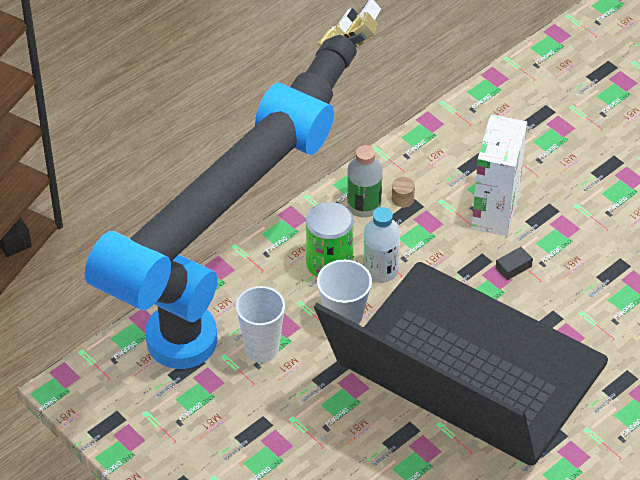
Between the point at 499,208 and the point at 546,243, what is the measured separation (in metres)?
0.103

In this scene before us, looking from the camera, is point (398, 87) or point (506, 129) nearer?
point (506, 129)

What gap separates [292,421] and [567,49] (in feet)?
2.967

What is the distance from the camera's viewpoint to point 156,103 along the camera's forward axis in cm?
471.9

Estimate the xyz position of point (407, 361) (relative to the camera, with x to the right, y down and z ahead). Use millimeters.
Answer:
(123, 171, 2918)

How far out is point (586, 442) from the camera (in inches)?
120.24

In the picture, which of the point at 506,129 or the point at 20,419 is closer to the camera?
the point at 506,129

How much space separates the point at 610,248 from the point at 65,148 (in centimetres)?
170.5

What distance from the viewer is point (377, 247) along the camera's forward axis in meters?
3.179

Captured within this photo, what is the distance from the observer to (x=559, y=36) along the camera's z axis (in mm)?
3591

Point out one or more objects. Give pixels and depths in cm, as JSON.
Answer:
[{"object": "box", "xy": [499, 175], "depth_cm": 320.0}, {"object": "laptop", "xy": [473, 354], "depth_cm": 314.1}]

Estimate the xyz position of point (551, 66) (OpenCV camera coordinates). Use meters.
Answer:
(0.396, -0.297, 3.545)

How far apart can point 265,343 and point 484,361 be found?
333 mm

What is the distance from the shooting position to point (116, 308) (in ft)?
14.251

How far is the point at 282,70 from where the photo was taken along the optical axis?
4785 mm

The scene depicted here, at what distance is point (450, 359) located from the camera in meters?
3.134

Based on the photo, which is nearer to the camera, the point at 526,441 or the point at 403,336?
the point at 526,441

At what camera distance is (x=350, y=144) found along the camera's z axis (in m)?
4.639
